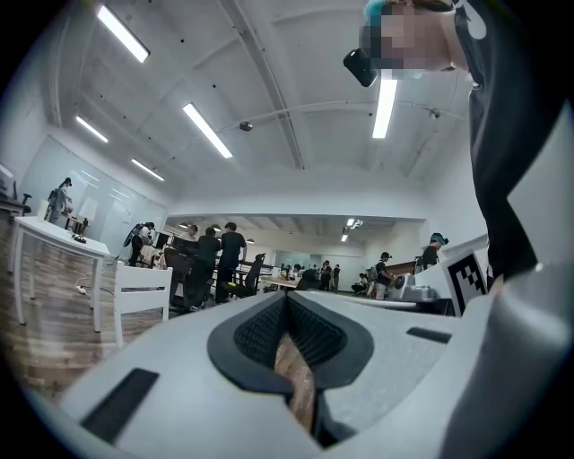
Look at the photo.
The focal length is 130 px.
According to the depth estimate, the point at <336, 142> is 245cm from the camera.
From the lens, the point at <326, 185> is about 292cm away.
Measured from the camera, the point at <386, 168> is 258cm away.
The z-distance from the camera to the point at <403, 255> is 317cm.
